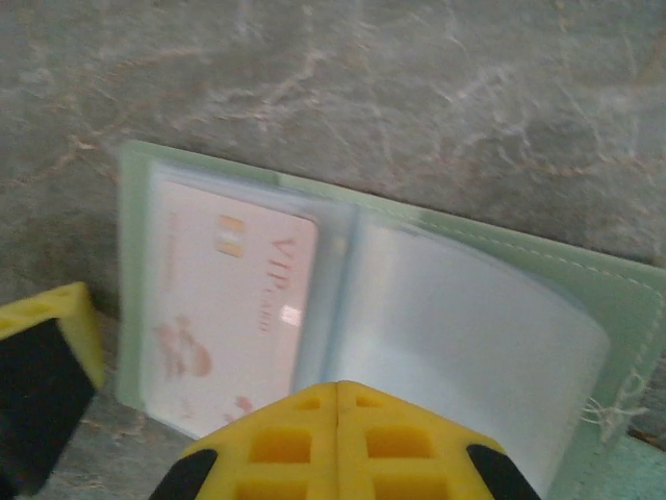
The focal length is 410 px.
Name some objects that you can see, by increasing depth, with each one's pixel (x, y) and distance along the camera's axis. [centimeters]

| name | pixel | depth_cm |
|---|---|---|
| green card holder | [625, 297] | 9.3 |
| white VIP card | [228, 293] | 12.8 |

